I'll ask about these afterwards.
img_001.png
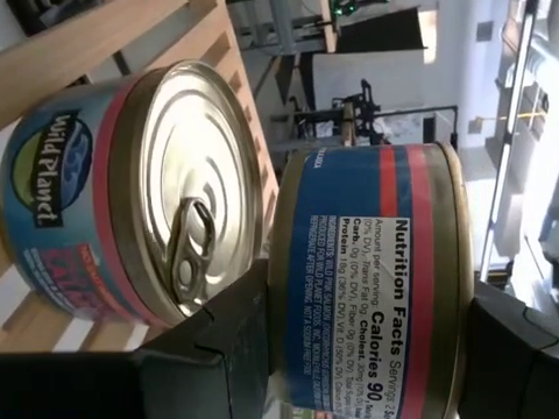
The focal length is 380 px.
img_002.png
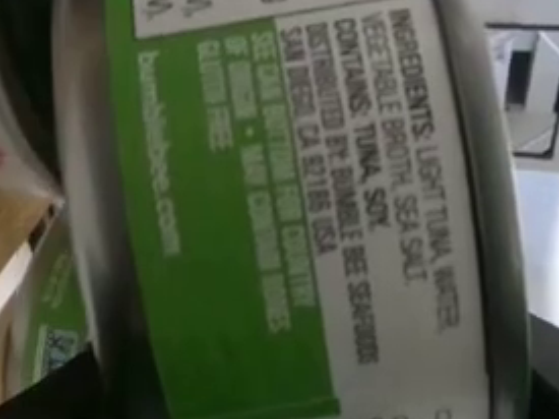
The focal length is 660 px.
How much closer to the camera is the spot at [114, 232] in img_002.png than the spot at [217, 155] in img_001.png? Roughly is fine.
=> 3 inches
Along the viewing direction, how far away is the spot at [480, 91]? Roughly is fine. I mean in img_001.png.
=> ~137 inches
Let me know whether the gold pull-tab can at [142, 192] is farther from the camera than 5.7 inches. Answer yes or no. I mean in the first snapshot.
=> No
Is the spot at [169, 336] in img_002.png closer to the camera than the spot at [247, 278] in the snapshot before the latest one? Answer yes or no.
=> Yes
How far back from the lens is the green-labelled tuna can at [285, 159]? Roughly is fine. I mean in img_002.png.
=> ~2 inches
